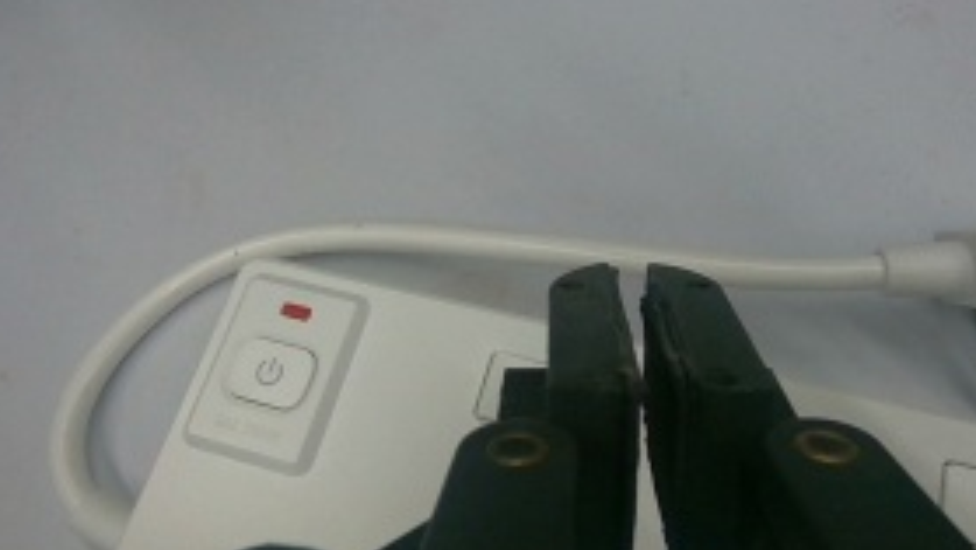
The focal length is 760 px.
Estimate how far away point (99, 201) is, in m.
0.21
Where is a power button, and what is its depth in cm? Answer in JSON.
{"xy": [271, 369], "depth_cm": 15.9}
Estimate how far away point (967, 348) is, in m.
0.17
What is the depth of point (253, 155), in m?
0.21
